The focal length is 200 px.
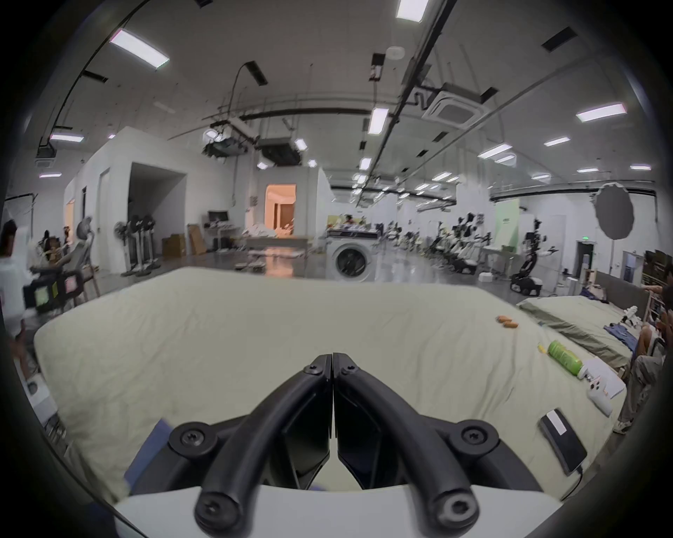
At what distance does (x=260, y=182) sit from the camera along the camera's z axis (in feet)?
21.823

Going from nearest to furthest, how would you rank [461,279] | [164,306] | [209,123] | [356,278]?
[164,306] < [356,278] < [461,279] < [209,123]

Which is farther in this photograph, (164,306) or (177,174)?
(177,174)

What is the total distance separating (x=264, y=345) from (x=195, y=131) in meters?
9.903

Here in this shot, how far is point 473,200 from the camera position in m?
5.678

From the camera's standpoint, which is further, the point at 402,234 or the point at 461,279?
the point at 402,234

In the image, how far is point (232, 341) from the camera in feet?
1.514

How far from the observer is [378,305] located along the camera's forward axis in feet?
2.539

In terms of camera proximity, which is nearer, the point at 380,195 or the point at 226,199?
the point at 226,199

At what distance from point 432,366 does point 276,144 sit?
641.5cm

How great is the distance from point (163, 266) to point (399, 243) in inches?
312.19

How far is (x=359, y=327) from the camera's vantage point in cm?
60.0

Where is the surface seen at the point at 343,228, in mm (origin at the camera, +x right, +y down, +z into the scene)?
(82, -481, 2286)

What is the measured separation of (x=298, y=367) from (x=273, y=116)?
5.452 m

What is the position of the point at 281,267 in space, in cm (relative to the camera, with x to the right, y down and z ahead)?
(-119.4, -5.2, 421.6)

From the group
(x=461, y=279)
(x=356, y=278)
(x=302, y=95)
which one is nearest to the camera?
(x=356, y=278)

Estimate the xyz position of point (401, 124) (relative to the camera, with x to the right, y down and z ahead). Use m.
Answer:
(2.440, -5.472, 5.996)

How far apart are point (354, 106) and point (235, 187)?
190.26 inches

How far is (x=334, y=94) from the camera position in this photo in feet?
14.282

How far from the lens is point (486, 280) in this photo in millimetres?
3597

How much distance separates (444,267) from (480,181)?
3.651 meters

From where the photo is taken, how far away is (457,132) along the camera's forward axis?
218.91 inches

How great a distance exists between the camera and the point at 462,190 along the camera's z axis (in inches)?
232.33
